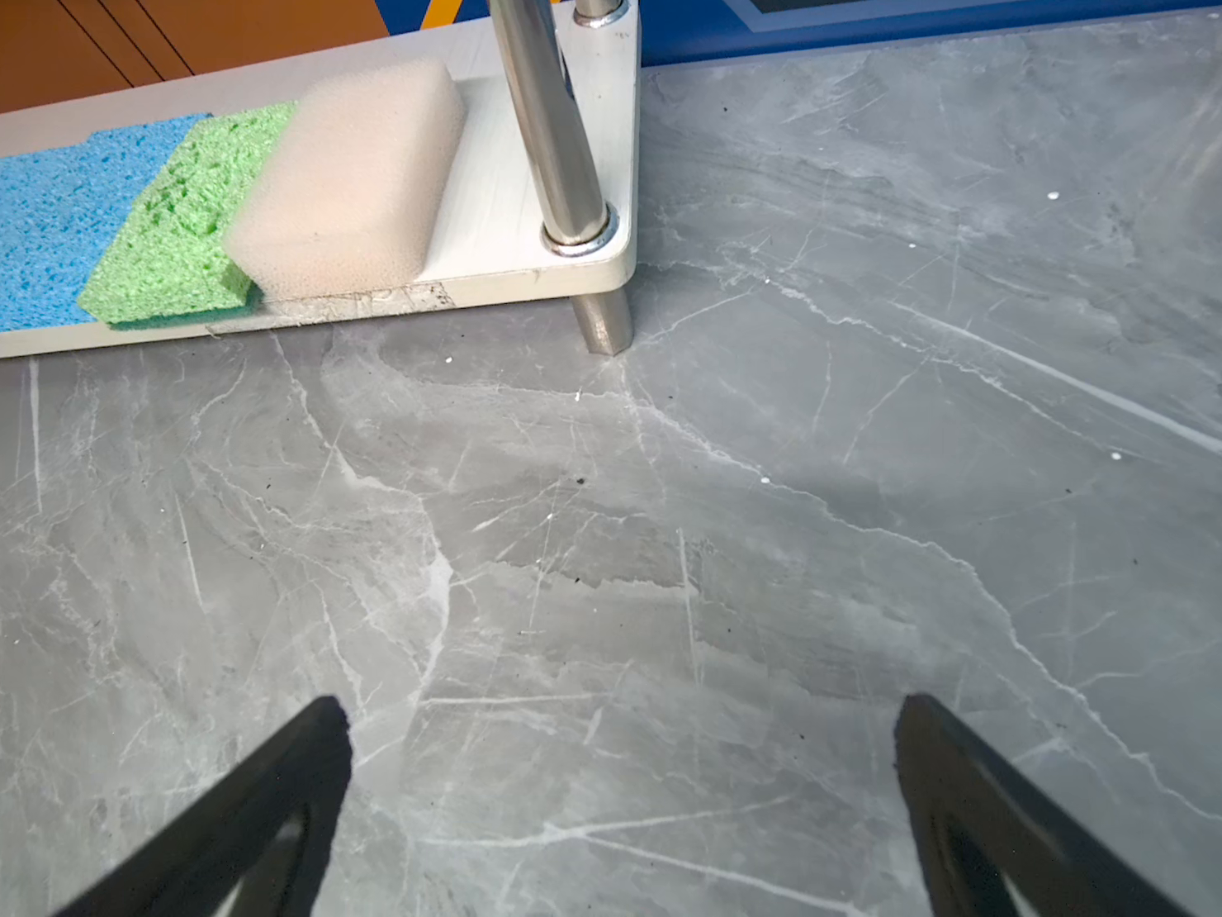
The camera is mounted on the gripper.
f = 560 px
(1) Which side edge of the image is the green sponge seen at (x=163, y=274) close to, left or right?
Solution: left
(2) Turning the picture 90 degrees anticlockwise into portrait, which half would hold the green sponge seen at (x=163, y=274), the bottom or top?
Solution: bottom
(3) If the camera rolled a full turn around its lens axis, which side of the image would the smooth pale sponge seen at (x=333, y=226) be on, right or left?
Solution: left
